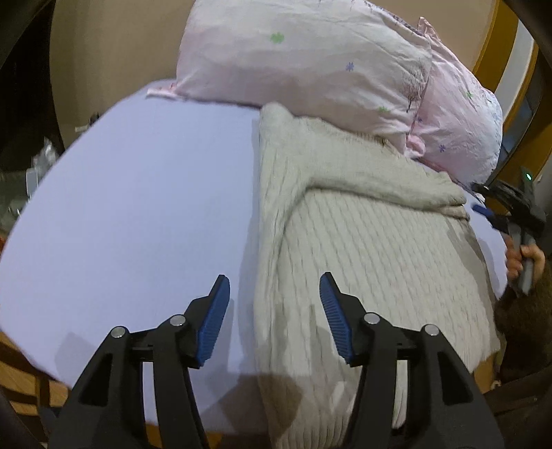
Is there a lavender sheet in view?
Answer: yep
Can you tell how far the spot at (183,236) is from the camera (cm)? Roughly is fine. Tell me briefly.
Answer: The estimated depth of the spot at (183,236) from the camera is 17 centimetres.
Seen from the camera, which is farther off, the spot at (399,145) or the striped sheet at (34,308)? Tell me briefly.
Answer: I don't see a striped sheet.
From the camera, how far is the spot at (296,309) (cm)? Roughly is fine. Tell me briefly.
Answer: In this image, the depth of the spot at (296,309) is roughly 15 centimetres.
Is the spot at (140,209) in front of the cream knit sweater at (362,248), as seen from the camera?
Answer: yep
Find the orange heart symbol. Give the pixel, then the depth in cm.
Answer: I can't answer that: there isn't an orange heart symbol in the photo.
